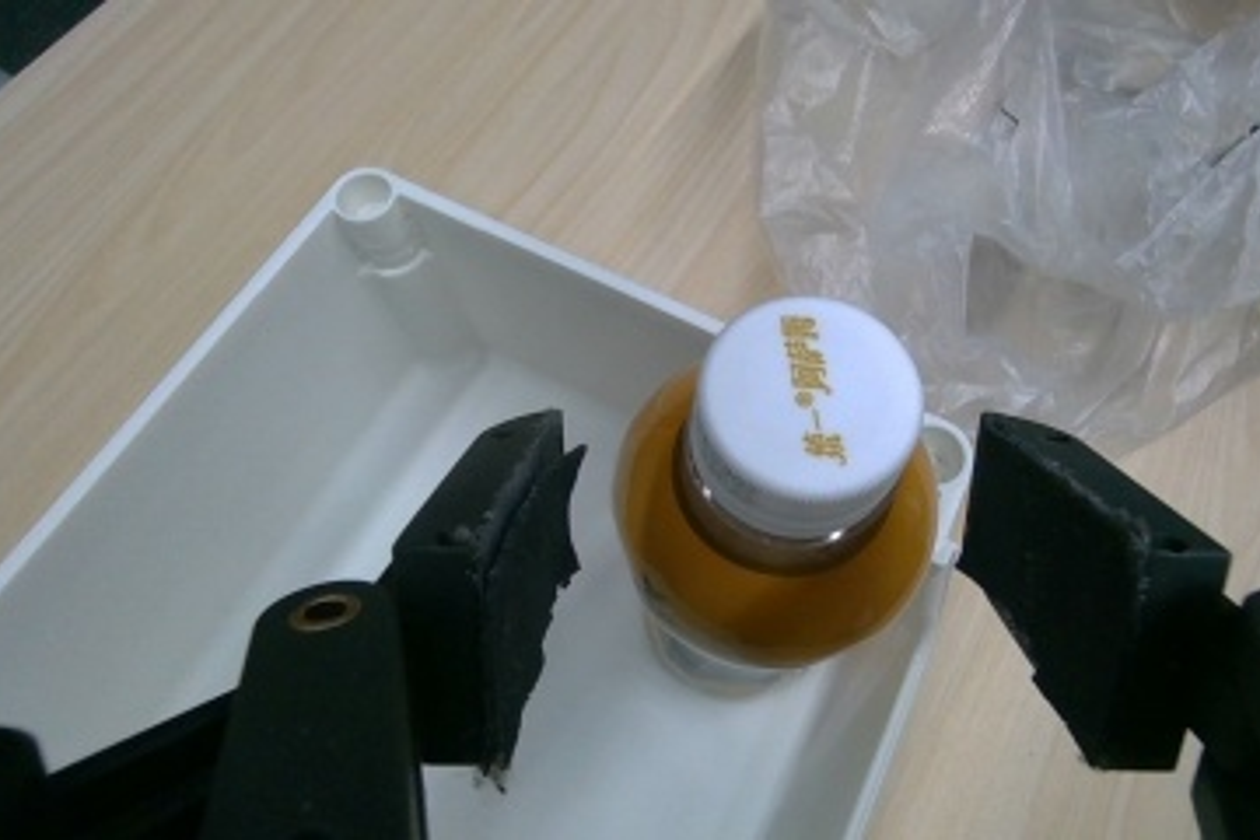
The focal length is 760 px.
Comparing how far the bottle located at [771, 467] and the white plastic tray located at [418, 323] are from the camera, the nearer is the bottle.
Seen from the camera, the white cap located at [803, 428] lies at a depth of 0.10 m.
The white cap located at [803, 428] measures 0.03 m across.
